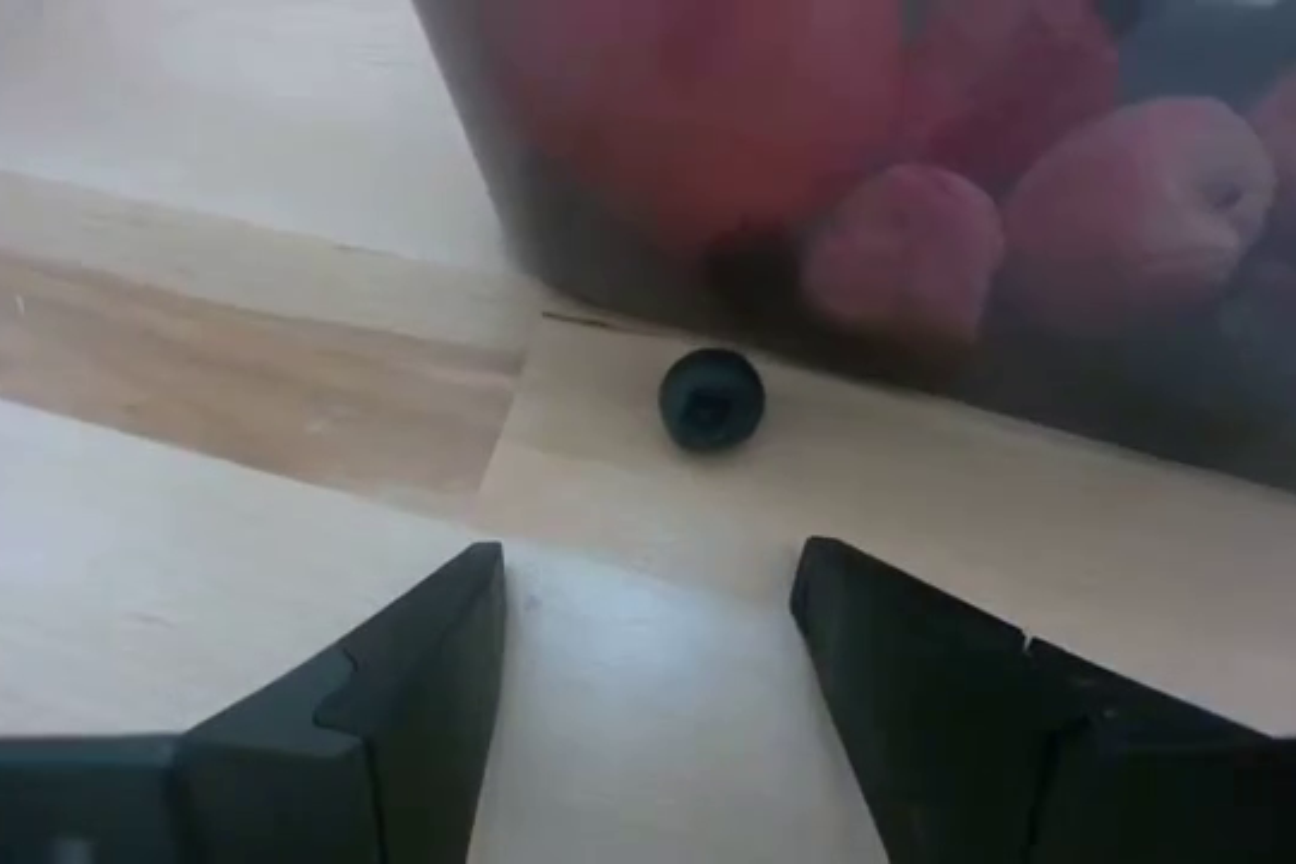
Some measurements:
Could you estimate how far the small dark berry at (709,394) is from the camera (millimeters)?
109 millimeters
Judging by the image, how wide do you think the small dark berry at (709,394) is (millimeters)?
15 millimeters
